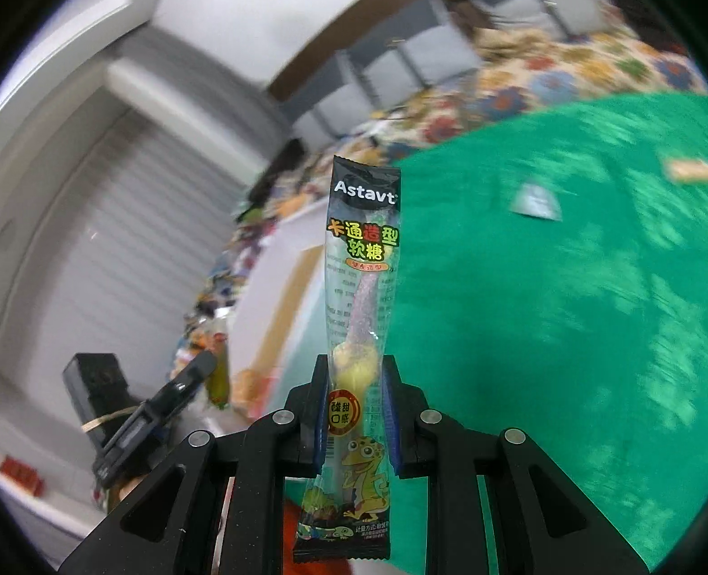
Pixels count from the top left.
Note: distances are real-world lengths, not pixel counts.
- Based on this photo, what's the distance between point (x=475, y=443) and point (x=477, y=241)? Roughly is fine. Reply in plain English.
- Approximately 0.3 m.
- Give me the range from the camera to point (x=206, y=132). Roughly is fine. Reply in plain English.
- 1.5 m, roughly.
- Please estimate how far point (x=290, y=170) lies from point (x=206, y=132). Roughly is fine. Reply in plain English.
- Best guess: 0.7 m.
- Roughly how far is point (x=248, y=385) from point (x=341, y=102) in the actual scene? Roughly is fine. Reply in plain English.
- About 1.4 m.
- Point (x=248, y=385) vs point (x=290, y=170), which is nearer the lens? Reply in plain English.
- The nearer one is point (x=248, y=385).
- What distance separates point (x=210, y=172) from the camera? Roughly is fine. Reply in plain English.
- Depth: 2.8 m.
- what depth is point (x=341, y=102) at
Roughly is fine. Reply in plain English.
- 1.2 m, roughly.
